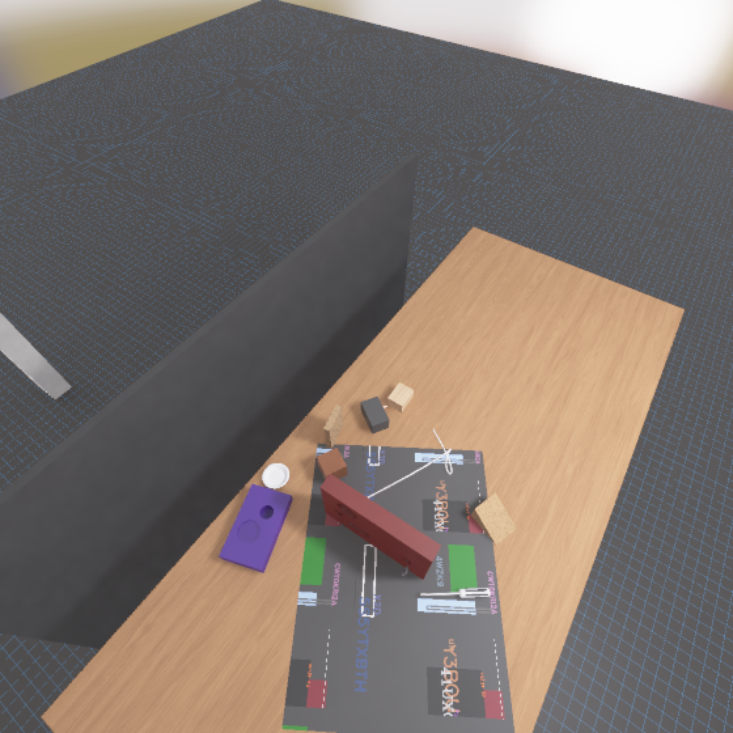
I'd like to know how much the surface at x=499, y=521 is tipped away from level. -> approx. 28 degrees
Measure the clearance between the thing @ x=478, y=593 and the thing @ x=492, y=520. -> approx. 81 mm
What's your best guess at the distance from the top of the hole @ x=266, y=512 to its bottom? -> approx. 22 mm
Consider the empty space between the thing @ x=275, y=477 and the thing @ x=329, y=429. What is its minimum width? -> approx. 93 mm
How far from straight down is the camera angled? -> approx. 36 degrees
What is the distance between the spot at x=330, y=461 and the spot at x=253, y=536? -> approx. 198 mm
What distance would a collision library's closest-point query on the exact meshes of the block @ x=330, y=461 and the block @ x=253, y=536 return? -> approx. 74 mm
